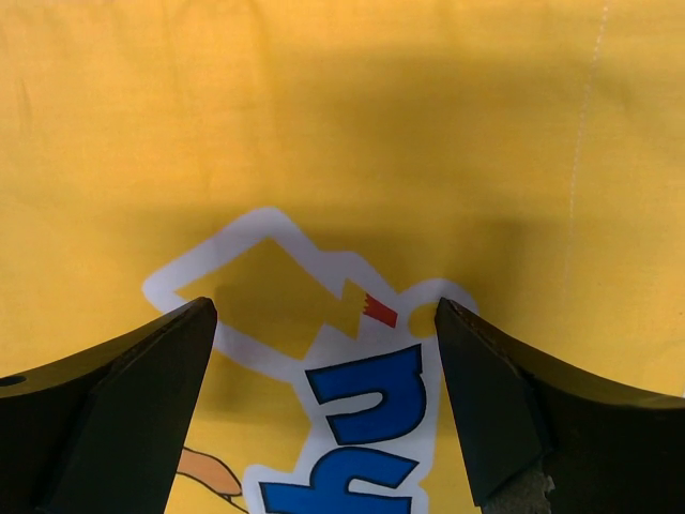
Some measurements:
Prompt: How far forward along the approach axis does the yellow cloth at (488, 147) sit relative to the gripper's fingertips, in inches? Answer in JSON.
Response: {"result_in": 0.9}

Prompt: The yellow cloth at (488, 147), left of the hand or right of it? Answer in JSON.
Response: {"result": "right"}

